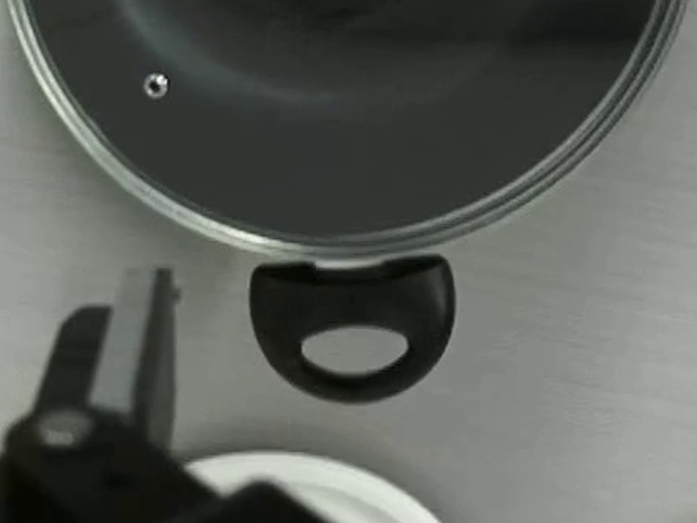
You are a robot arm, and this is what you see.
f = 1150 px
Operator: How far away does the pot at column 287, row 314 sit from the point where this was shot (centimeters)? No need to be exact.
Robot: Approximately 47 centimeters
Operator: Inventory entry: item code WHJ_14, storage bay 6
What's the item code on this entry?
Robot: The item code is WHJ_14.
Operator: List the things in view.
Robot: A pan with a glass lid and black loop handle, part of a white round item, a dark gripper, and a grey surface.
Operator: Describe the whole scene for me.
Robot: A round pan covered by a glass lid with a metal rim sits on a plain grey surface, its black loop handle facing the bottom of the view. A blurry dark gripper comes in at the lower left, and the edge of a white round item shows at the bottom.
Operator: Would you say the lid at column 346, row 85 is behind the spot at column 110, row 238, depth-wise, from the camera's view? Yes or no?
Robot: No
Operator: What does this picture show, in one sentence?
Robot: A wrist camera view looks down at a glass-lidded pan with a black handle on a grey surface, with part of a gripper and a white round item at the bottom.
